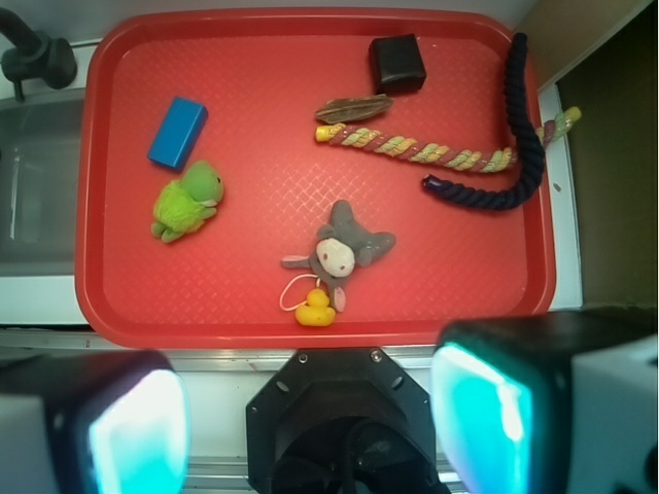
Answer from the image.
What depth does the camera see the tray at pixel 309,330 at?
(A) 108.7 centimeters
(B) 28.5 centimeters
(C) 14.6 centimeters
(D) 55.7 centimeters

(B)

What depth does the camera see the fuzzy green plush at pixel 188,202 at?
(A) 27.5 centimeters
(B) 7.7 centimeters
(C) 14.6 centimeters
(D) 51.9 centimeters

(A)

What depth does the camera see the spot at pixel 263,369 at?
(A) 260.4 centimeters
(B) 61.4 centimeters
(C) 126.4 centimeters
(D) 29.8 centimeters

(D)

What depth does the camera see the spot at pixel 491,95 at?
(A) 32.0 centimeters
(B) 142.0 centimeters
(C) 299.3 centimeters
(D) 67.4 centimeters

(A)

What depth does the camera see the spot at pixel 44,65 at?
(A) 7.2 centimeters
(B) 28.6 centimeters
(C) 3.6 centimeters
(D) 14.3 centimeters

(B)

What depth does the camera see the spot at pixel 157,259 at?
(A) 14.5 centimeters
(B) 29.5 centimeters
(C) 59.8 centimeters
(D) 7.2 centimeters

(B)

